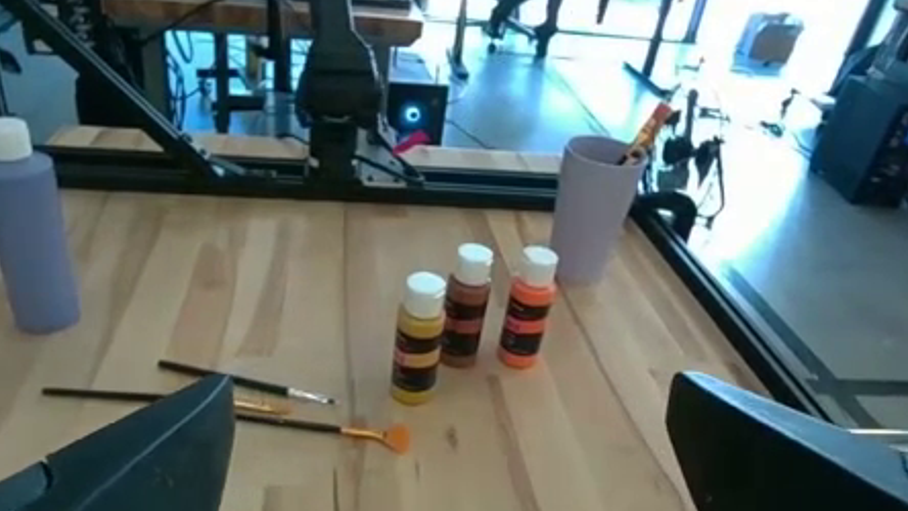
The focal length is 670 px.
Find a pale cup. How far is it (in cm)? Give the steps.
Pixel: (594, 209)
Endpoints: (562, 283), (611, 138)
Apparent span = √((611 - 562)² + (283 - 138)²) = 153 px
Actual span ≈ 14.9 cm
Distance from the camera = focal length · actual span / apparent span = 670 · 14.9 / 153 = 65.2 cm
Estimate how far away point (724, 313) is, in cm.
62.0
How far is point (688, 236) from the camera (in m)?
0.793
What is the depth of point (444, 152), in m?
0.904
